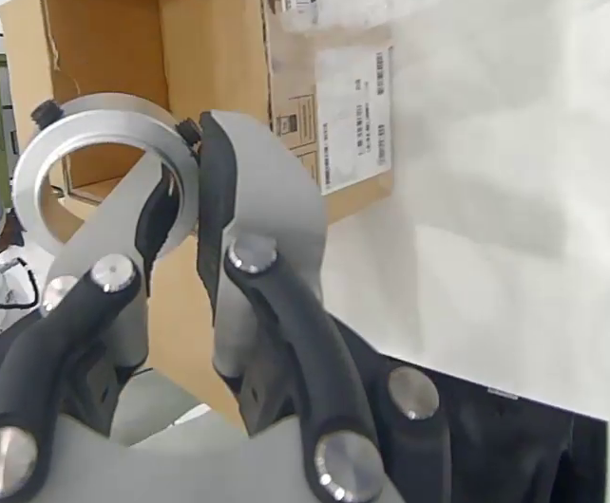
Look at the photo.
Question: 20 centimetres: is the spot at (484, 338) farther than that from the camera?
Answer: Yes.

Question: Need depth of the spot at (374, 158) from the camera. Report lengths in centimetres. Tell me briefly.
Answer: The distance between the lens and the spot at (374, 158) is 37.7 centimetres.

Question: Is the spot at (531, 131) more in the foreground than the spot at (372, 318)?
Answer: Yes.

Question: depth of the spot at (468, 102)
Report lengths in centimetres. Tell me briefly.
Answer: The distance from the camera to the spot at (468, 102) is 35.0 centimetres.

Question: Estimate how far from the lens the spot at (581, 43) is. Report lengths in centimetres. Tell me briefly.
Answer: The spot at (581, 43) appears at a camera distance of 29.6 centimetres.

